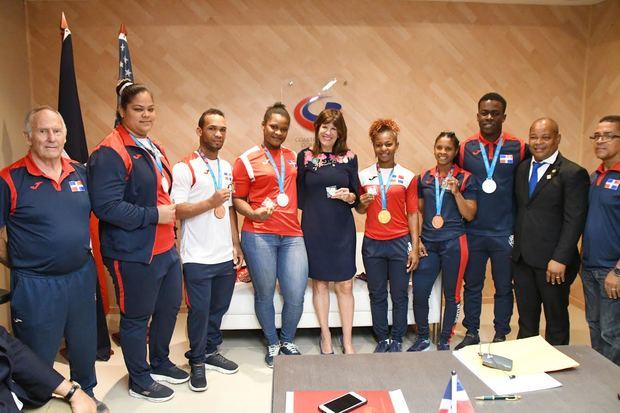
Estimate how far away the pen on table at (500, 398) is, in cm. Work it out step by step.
Edges: (474, 398), (520, 397)
True span ≈ 14.5 cm
Span in the image = √((520 - 474)² + (398 - 397)²) = 46 px
Focal length ≈ 490 px
Depth = focal length · true span / span in the image = 490 · 14.5 / 46 = 154.5 cm
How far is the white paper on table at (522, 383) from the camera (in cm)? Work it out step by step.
Edges: (486, 386), (558, 381)
True span ≈ 24.2 cm
Span in the image = √((558 - 486)² + (386 - 381)²) = 72 px
Depth = focal length · true span / span in the image = 490 · 24.2 / 72 = 164.7 cm
